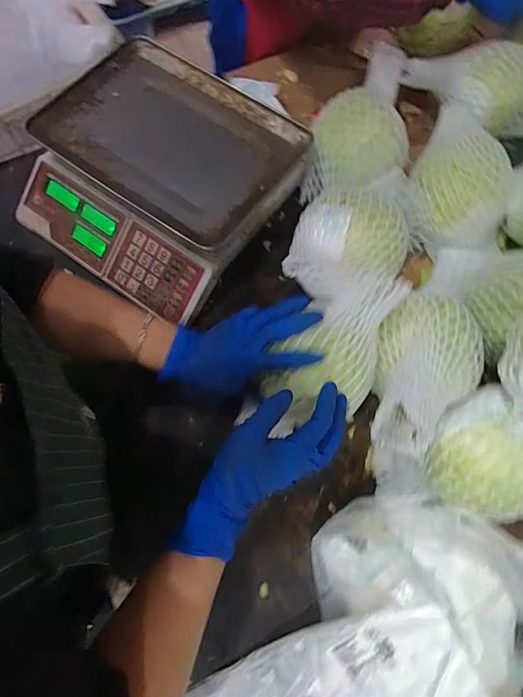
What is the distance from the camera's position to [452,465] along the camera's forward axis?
41.8 cm

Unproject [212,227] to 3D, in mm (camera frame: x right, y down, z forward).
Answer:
(-62, -151, 502)

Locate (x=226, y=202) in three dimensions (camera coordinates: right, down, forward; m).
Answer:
(-0.046, -0.190, 0.525)

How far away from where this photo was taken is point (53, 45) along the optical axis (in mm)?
637

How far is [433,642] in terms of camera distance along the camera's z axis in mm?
399

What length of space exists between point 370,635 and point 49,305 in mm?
474

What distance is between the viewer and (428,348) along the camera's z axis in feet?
1.362

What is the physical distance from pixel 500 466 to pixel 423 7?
600mm

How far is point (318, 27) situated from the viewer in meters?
0.656

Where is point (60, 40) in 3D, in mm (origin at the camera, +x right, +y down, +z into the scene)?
(-320, -491, 639)

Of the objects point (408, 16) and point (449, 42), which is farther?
point (449, 42)

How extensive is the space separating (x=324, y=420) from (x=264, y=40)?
75.0cm

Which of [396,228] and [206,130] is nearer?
[396,228]

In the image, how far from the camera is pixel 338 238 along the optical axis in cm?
47.4

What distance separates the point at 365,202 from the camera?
1.548ft

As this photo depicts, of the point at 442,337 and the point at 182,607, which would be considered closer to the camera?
the point at 182,607

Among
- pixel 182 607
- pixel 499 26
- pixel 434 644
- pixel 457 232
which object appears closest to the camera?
pixel 182 607

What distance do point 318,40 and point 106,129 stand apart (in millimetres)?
407

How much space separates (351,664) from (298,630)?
0.063m

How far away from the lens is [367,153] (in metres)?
0.536

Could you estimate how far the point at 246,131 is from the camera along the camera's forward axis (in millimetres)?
560

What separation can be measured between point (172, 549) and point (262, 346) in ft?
0.698

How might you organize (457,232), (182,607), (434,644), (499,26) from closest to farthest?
1. (182,607)
2. (434,644)
3. (457,232)
4. (499,26)
